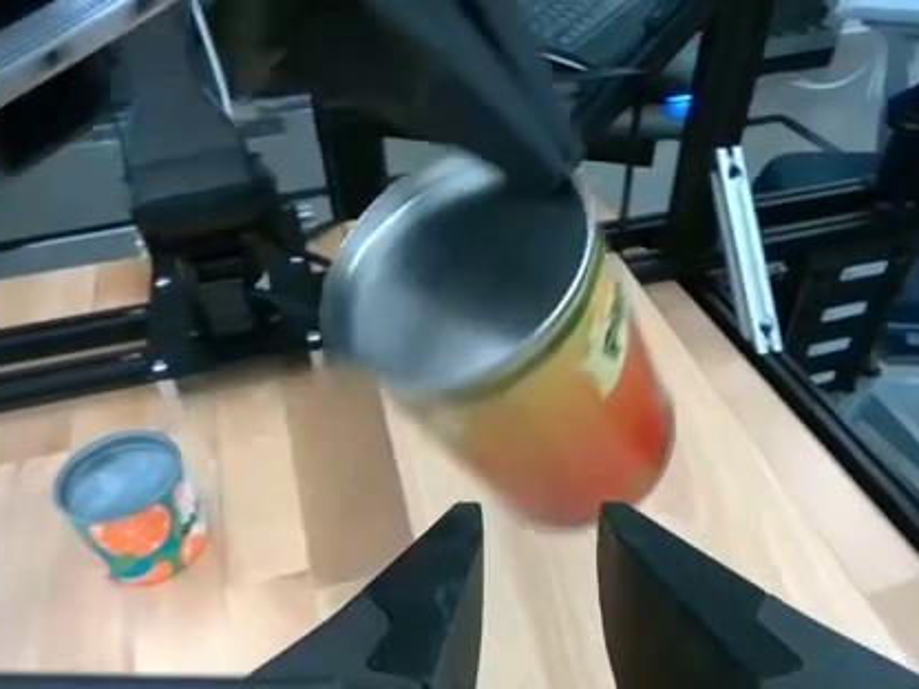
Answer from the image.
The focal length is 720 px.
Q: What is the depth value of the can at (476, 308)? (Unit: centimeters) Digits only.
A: 15.8
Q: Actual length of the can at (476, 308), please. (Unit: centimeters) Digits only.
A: 10.1
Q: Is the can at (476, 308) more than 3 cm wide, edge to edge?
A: Yep.
